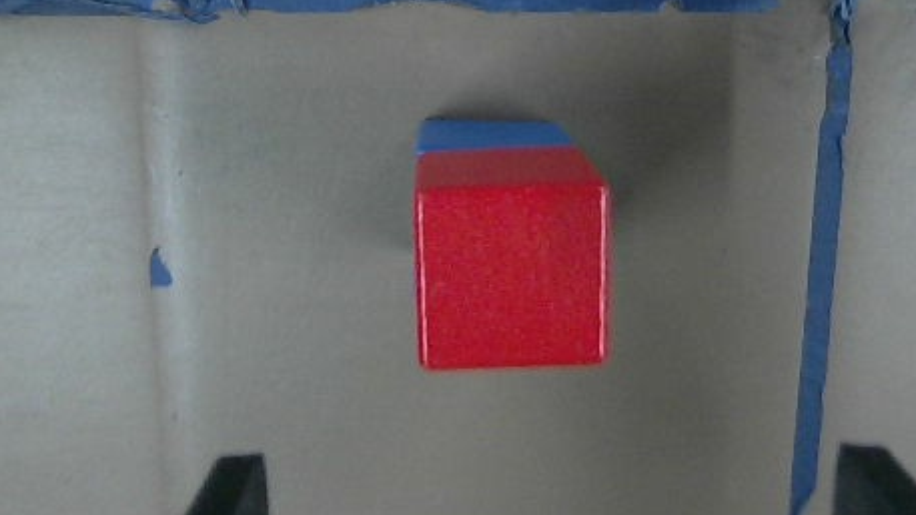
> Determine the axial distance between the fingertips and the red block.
About 7.4 cm.
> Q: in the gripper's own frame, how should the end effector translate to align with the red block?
0.4 cm left, then 2.9 cm up.
